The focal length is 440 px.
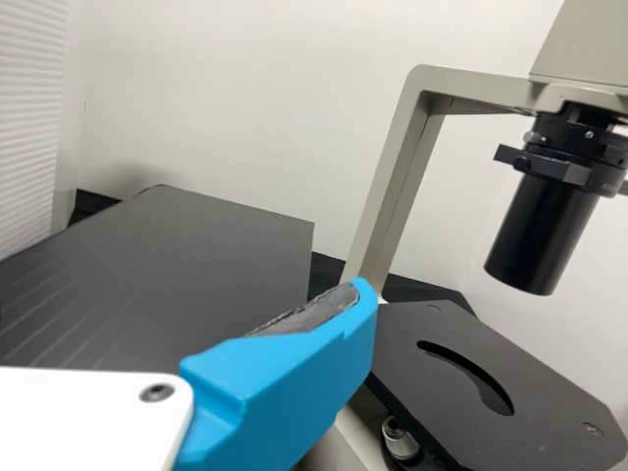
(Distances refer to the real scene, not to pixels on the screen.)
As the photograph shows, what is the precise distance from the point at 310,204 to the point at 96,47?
0.607 meters

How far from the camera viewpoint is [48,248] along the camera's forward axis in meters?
0.415

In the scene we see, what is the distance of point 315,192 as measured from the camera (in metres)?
1.075

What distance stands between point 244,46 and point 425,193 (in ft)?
1.748

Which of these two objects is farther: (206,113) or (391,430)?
(206,113)

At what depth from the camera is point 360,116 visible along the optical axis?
1013 millimetres

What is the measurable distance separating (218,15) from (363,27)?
31.9cm

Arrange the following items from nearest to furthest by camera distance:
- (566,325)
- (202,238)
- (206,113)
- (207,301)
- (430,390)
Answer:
(430,390)
(207,301)
(202,238)
(566,325)
(206,113)

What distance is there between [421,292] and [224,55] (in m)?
0.714

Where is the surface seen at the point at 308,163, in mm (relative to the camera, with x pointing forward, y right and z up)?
(1056, -12, 171)

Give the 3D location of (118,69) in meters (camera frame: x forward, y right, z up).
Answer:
(1.028, -0.451, 0.383)

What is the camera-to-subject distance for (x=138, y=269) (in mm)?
423

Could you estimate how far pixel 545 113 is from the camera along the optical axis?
10.63 inches

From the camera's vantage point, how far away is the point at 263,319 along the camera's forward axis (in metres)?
0.394

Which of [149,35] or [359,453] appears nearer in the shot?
[359,453]

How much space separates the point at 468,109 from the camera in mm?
351

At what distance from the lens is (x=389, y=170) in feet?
1.283

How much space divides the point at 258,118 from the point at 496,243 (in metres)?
0.830

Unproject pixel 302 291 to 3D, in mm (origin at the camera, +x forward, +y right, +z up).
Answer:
(471, -12, -61)

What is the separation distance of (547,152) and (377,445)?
0.738ft

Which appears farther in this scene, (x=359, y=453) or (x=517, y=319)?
(x=517, y=319)

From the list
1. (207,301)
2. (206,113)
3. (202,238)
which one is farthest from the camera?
(206,113)

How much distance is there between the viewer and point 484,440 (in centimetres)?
25.0
